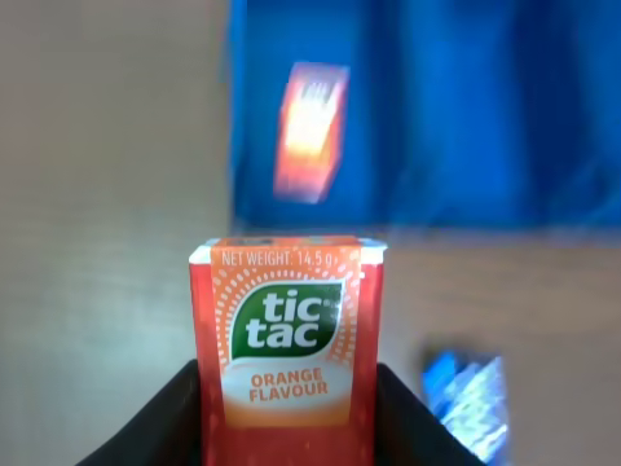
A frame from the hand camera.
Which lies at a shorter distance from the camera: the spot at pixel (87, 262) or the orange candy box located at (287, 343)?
The orange candy box located at (287, 343)
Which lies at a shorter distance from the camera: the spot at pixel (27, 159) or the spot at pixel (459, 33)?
The spot at pixel (27, 159)
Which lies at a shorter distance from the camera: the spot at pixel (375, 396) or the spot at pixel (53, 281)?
The spot at pixel (375, 396)
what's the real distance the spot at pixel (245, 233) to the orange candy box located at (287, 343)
8.3 inches
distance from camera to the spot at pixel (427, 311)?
11.5 inches
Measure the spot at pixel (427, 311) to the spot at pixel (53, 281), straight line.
9.7 inches
